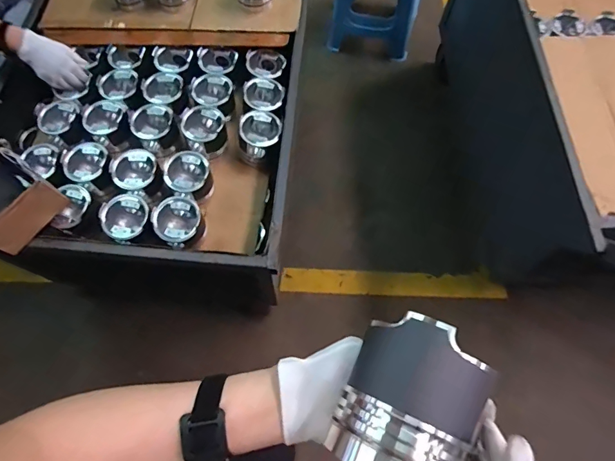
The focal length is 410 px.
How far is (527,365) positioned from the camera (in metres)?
1.407

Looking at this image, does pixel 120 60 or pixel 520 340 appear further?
pixel 520 340

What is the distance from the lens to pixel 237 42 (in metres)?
0.994

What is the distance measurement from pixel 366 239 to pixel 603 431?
0.883 meters

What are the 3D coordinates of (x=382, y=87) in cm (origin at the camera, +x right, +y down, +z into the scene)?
(27.3, -52.5, 151.3)

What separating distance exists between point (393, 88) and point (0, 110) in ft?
4.049

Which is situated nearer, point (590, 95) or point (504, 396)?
point (590, 95)

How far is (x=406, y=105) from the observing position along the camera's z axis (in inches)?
60.30

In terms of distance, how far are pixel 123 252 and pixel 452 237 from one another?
3.786 feet

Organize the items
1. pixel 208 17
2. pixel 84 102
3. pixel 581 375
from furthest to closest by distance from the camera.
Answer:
pixel 581 375 → pixel 208 17 → pixel 84 102

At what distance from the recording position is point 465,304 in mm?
1468

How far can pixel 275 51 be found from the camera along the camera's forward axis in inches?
39.99

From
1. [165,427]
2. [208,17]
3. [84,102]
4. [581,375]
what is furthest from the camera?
[581,375]

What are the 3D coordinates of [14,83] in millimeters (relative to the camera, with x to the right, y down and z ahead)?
(-713, -358, 952)

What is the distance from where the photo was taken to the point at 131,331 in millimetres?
1397

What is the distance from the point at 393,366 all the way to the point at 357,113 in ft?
4.331

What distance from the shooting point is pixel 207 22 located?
1.075 meters

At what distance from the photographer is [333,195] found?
1.540 m

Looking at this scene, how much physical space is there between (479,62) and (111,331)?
1.571 m

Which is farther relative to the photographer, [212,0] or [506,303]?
[506,303]

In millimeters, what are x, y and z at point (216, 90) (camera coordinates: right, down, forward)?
(-225, -344, 989)

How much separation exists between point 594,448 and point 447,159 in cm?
98.1

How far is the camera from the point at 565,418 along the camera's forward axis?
1.319 metres
